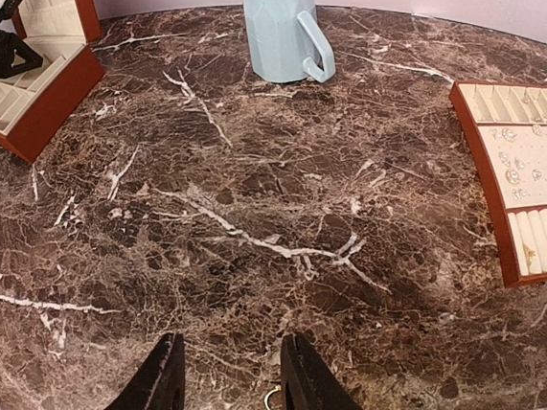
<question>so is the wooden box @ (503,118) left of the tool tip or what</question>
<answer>No.</answer>
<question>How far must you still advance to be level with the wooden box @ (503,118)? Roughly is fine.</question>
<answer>0.19 meters.</answer>
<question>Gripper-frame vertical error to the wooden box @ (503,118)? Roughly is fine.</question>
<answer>Up 0.04 meters.</answer>
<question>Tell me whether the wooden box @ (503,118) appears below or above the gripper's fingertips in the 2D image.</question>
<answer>Above.</answer>
